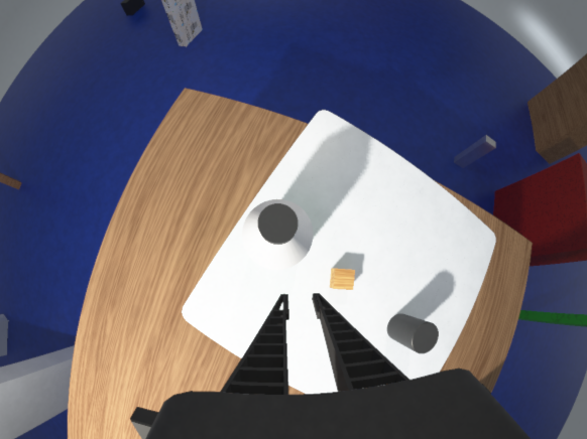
- In this photo, does the cube at pixel (342, 279) lie less than 80 cm from the point the shot was taken from? Return JSON.
- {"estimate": true}
- What depth would a depth sensor at the camera report for the cylinder at pixel (413, 332) in centimetres? Return JSON.
- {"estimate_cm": 27.7}
- How far back from the lens is the spot at pixel (527, 339) in centimetres? Return JSON.
- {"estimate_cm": 126.1}
- Identify the one closer to the camera: the spot at pixel (210, 377) or the spot at pixel (32, 253). Return JSON.
- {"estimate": "spot at pixel (210, 377)"}
- Estimate the real-world distance between the cylinder at pixel (413, 332) and the cube at pixel (342, 279). Give it in centimetres. Return JSON.
- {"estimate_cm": 12.4}
- How much extra depth does the spot at pixel (288, 30) have over the spot at pixel (459, 315) in centimetres? Return JSON.
- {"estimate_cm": 126.8}
- Tell which is farther away: the spot at pixel (527, 229) or the spot at pixel (328, 134). Return JSON.
- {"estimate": "spot at pixel (527, 229)"}
- how far is it the spot at pixel (328, 134) to the spot at pixel (288, 30)
Give it in centimetres. Return JSON.
- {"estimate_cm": 185.2}
